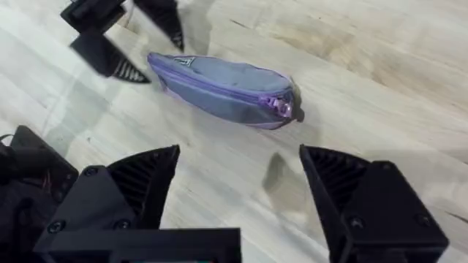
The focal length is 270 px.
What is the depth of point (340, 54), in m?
0.369
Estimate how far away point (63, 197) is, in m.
0.515
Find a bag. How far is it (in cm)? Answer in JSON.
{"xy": [227, 87], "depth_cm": 31.9}
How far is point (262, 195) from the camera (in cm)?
39.2
